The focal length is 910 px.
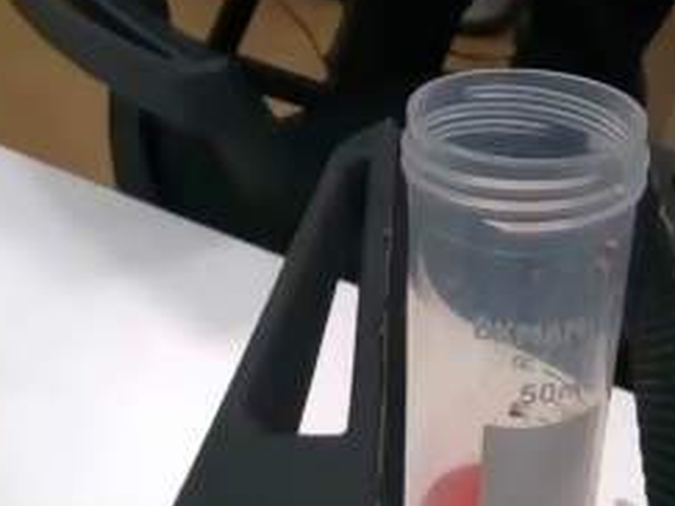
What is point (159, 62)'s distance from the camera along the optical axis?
1.226 ft

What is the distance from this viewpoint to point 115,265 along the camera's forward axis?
0.411 meters

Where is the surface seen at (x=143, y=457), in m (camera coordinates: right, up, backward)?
(-0.069, -0.074, -0.342)

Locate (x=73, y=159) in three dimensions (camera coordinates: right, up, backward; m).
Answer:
(-0.446, 0.162, -1.604)

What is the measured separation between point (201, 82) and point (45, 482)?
160 millimetres

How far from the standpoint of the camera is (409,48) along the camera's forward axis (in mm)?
1021

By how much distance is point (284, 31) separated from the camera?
194.1cm

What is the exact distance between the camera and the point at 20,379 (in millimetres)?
368

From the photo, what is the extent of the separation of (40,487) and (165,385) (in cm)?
5.7

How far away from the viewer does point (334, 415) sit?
1.164 ft

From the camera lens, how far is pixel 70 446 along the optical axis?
1.132 feet

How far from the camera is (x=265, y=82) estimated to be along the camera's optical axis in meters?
0.937

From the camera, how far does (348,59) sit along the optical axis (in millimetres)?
1057

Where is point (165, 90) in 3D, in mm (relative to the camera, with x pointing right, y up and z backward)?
(-69, 67, -376)
